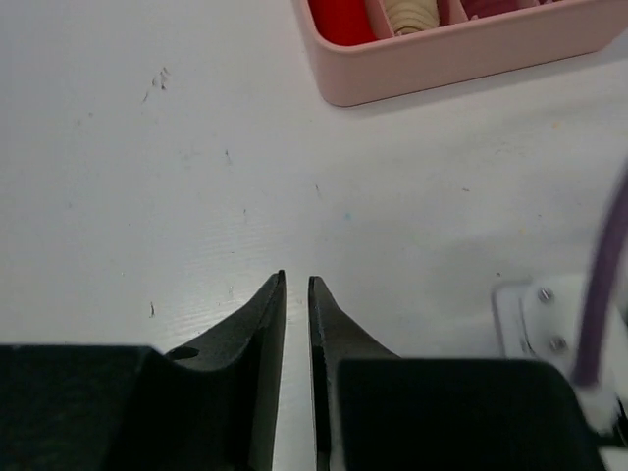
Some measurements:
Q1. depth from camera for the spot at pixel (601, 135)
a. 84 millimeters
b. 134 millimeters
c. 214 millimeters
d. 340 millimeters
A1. d

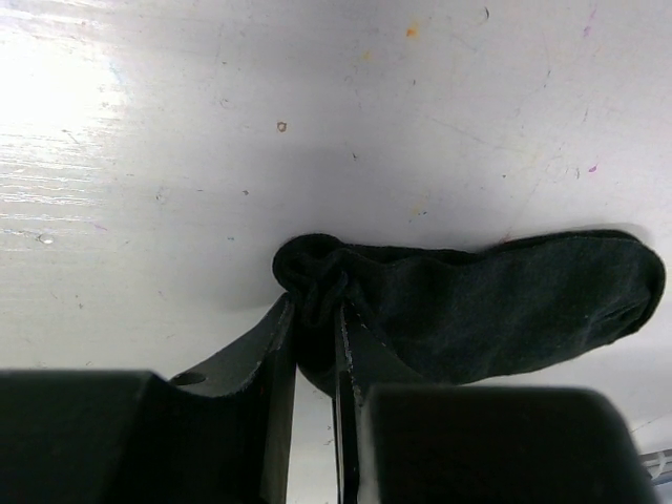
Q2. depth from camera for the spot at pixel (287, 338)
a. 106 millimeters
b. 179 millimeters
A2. a

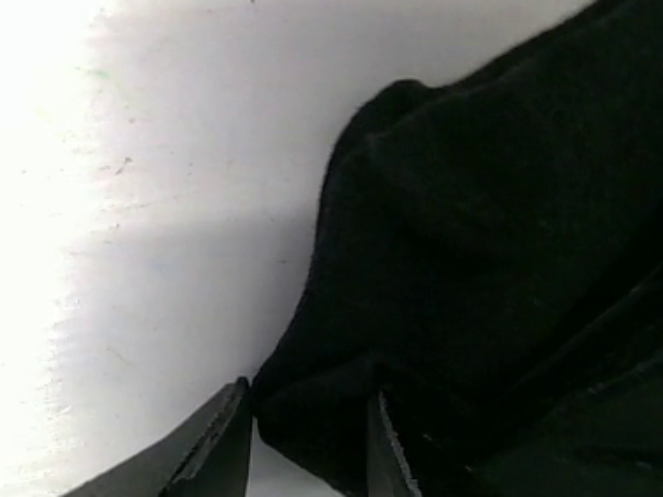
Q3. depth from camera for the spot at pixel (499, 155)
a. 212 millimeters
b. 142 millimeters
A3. b

